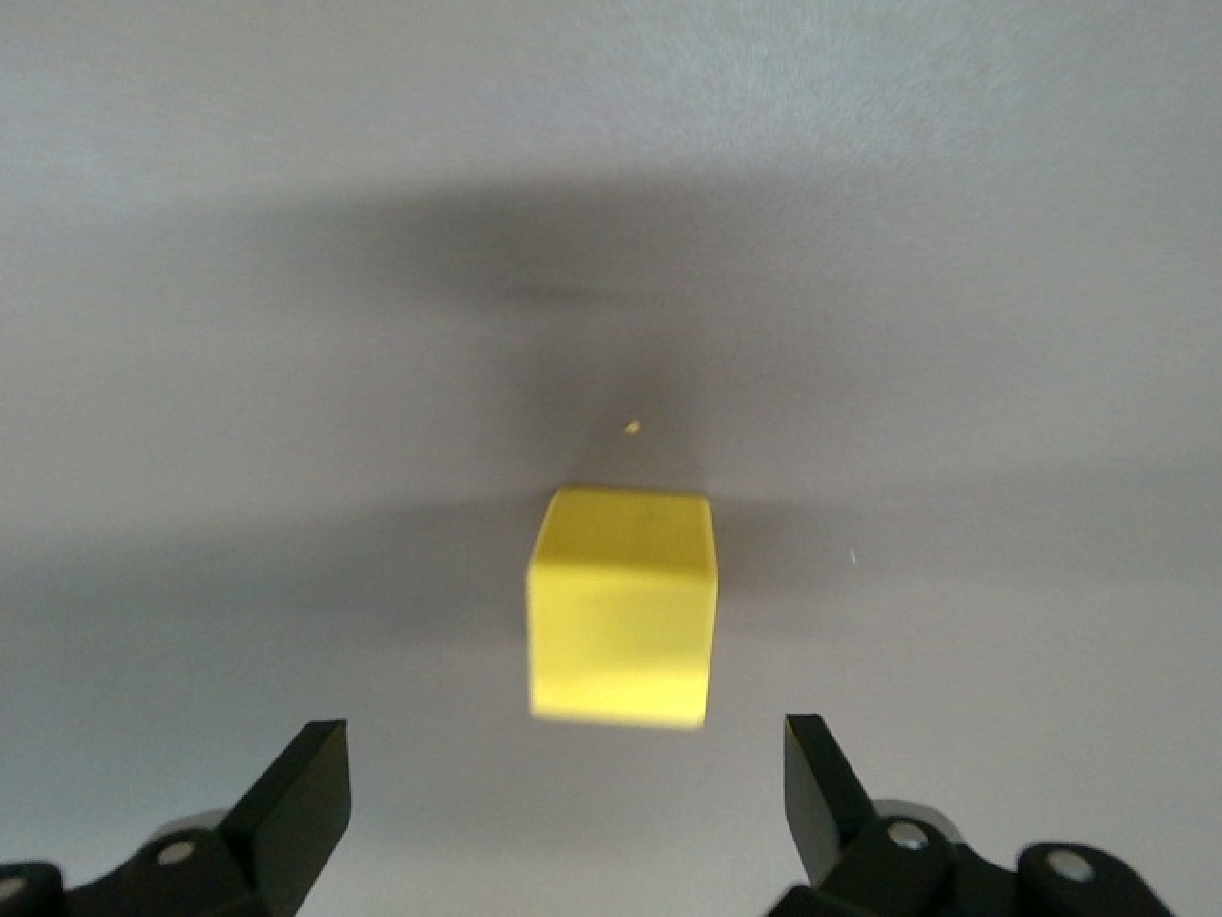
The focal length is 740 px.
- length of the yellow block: 7 cm
